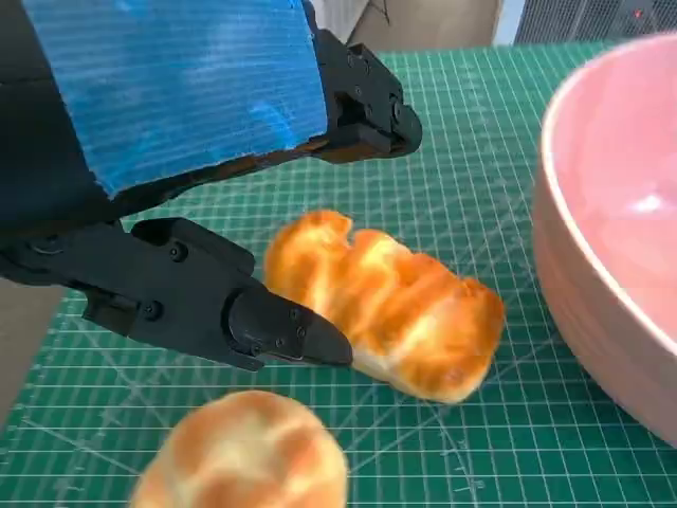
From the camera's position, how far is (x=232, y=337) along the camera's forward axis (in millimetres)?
92

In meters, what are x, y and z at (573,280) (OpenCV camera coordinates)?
(0.071, 0.007, 0.124)

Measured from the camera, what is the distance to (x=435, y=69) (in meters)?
0.335

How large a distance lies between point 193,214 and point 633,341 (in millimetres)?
233

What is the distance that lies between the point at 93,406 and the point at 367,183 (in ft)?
0.632

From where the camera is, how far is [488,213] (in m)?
0.246

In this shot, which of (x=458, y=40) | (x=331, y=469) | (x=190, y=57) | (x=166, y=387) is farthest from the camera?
(x=458, y=40)

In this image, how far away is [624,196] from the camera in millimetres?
225

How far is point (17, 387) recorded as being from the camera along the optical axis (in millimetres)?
201

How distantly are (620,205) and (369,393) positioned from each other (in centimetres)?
17.1

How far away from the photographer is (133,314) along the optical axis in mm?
76

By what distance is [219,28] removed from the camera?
60mm

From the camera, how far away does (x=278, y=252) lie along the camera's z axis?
191 millimetres

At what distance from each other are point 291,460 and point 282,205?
0.160m

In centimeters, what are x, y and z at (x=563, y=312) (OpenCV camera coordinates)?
(7.8, 1.9, 14.2)

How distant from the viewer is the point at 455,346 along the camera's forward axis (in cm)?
15.9

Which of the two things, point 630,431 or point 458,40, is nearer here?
point 630,431

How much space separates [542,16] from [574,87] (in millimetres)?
1167

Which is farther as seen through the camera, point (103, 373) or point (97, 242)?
point (103, 373)

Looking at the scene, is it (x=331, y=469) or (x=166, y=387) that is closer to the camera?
(x=331, y=469)

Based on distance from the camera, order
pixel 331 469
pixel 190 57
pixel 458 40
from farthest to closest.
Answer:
pixel 458 40 > pixel 331 469 > pixel 190 57

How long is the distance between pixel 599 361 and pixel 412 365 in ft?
0.206

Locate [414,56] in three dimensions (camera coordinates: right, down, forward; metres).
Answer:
(0.065, -0.169, 0.348)
